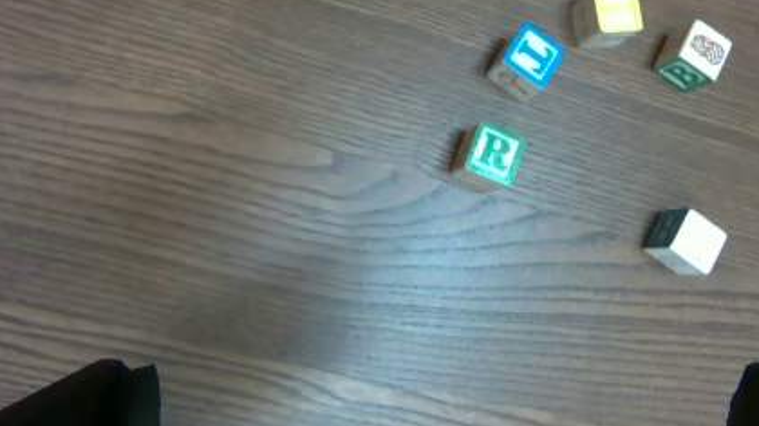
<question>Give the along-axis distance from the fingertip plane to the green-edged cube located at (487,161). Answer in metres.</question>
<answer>The green-edged cube located at (487,161) lies ahead of the gripper tips, along the gripper axis, by 0.234 metres.</answer>
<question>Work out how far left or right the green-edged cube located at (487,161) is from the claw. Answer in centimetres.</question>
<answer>The side-to-side move that centers the gripper on the green-edged cube located at (487,161) is 3.9 centimetres to the right.</answer>
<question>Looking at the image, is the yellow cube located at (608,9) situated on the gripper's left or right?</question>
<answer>Compared with the jaws, the yellow cube located at (608,9) is off to the right.</answer>
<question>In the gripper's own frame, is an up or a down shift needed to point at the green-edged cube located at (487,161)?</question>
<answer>For pointing at the green-edged cube located at (487,161), the required vertical shift in the gripper frame is down.</answer>
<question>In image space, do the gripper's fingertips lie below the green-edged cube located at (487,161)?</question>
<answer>Yes.</answer>
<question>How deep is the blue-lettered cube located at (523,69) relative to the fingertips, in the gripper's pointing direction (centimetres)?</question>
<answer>The approach depth from the fingertips to the blue-lettered cube located at (523,69) is about 26.9 centimetres.</answer>
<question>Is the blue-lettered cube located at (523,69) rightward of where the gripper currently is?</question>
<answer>yes</answer>
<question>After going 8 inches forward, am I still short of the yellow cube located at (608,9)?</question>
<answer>yes</answer>
